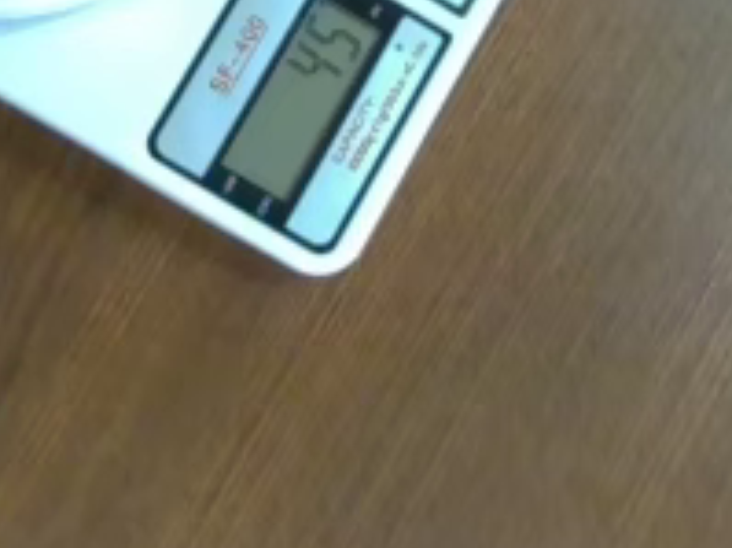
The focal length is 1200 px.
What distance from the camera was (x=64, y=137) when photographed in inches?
12.58

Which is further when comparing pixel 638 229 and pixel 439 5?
pixel 638 229

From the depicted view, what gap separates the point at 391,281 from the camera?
12.99 inches

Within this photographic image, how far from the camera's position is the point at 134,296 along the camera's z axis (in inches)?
12.65

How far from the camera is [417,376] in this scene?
0.331 m

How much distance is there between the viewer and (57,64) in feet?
0.970

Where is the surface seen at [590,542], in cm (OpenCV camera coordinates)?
(5.8, 7.0, 33.6)

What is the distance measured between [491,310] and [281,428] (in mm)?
65

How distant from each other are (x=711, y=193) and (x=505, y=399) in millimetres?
81

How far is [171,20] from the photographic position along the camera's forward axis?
0.983 feet

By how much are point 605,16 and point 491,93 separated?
4.0cm

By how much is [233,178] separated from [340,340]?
55mm

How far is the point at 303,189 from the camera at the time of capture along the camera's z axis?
0.310 m

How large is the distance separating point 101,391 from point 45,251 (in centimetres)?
4.0

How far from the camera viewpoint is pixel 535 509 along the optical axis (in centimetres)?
33.4

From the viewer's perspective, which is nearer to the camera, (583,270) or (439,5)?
(439,5)

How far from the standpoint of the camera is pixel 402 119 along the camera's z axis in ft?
1.032

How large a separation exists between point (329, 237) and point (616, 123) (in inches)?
3.52

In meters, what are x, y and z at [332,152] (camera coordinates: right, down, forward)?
(-0.009, -0.032, 0.311)

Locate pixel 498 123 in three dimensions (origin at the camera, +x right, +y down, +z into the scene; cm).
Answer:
(3.6, -4.2, 33.4)
